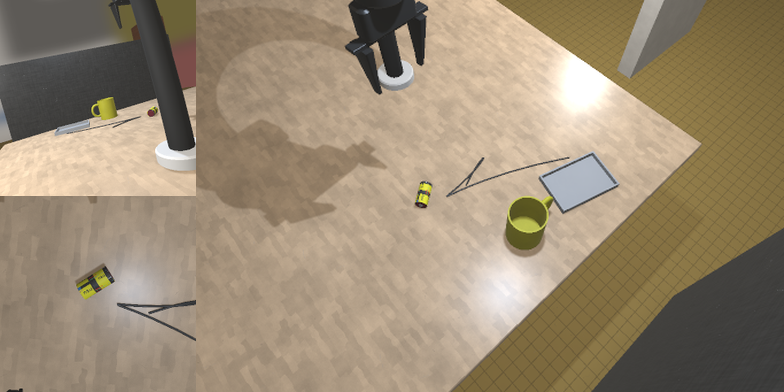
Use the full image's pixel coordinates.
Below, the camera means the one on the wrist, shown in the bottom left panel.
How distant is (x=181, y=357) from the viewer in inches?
17.84

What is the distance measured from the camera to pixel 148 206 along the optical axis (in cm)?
40.8

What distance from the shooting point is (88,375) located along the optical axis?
46.1cm

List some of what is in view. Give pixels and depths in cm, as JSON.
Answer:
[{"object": "battery", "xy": [95, 283], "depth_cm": 40.6}]

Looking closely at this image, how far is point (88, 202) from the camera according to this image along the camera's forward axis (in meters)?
0.408
